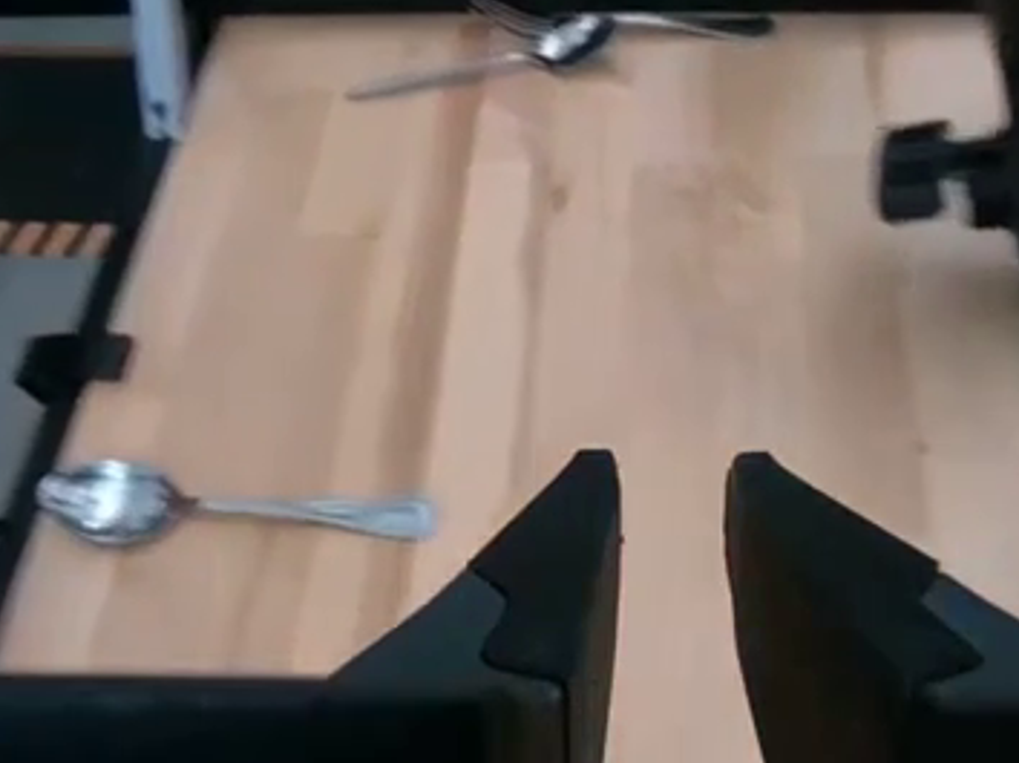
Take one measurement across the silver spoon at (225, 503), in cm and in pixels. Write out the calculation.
True size ≈ 18.1 cm
Endpoints: (38, 503), (427, 503)
Size in the image = 427 − 38 = 389 px
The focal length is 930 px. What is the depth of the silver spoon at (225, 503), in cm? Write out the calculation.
Distance from the camera = focal length × true size ÷ size in the image = 930 × 18.1 ÷ 389 = 43.3 cm
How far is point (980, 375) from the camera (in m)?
0.456
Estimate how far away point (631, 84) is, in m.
0.573
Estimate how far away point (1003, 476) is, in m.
0.429
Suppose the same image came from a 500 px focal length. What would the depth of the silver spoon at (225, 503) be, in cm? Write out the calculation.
Distance from the camera = focal length × true size ÷ size in the image = 500 × 18.1 ÷ 389 = 23.3 cm
